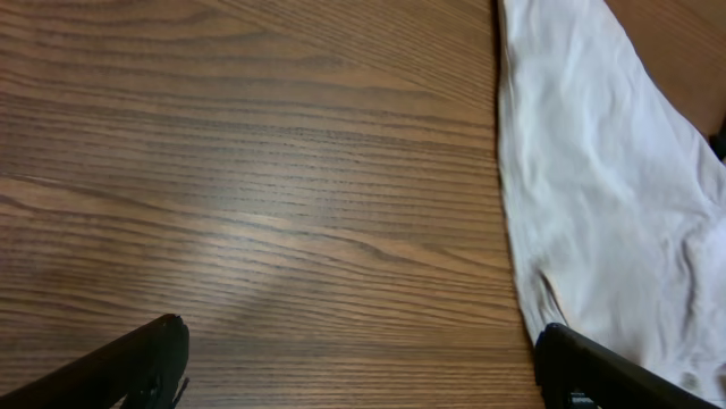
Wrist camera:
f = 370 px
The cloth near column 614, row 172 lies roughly 37 centimetres from the fingertips.
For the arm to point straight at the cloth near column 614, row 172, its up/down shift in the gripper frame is 6 centimetres down.
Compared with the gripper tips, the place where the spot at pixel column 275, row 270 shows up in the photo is higher.
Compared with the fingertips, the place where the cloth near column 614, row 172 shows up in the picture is higher.
